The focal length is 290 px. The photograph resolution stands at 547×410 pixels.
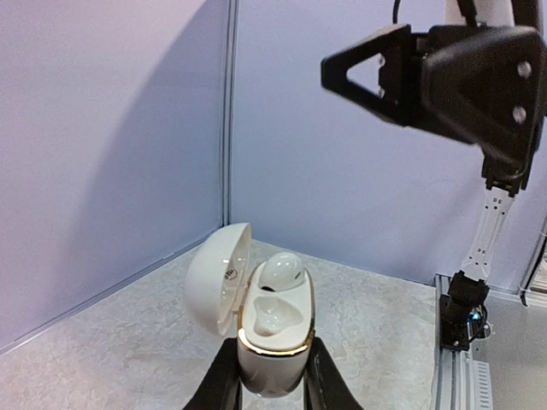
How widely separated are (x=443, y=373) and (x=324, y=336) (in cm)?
25.4

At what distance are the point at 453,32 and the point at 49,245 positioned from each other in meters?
0.687

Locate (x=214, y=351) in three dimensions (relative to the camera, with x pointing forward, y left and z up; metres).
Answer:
(0.482, 0.105, -0.279)

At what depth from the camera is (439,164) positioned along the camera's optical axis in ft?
2.205

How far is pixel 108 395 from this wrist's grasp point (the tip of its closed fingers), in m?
0.453

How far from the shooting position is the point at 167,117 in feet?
2.361

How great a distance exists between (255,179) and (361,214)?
1.200 feet

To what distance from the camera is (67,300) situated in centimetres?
52.6

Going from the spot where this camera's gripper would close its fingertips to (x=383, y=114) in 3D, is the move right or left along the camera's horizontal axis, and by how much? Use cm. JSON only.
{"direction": "right", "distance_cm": 6.2}

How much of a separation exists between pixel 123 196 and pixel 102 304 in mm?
263

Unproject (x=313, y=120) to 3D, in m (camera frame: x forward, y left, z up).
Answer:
(0.811, -0.122, 0.233)

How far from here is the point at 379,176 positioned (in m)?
0.762

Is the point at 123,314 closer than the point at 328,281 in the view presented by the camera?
Yes

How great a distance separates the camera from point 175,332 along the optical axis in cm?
51.7

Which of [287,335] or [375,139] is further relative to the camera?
[375,139]

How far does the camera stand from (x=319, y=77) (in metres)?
0.768

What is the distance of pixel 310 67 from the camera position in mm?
771

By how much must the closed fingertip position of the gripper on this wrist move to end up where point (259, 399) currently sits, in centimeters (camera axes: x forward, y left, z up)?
(29.5, 1.9, -26.3)

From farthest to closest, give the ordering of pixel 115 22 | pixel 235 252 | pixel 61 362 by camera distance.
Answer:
pixel 115 22
pixel 61 362
pixel 235 252

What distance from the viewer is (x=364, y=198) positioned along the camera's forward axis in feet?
2.621

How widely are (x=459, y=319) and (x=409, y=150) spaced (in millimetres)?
443

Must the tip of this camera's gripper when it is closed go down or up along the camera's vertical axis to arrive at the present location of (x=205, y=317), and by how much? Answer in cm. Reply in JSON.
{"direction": "up", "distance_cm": 1.9}

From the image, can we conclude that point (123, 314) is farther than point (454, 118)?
Yes

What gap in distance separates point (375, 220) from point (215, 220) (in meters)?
0.538

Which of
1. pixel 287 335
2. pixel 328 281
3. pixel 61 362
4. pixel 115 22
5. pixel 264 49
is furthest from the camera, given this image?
pixel 264 49

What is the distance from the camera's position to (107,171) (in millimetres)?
587

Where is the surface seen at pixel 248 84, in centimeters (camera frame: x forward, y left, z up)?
(88.1, 7.3, 37.1)
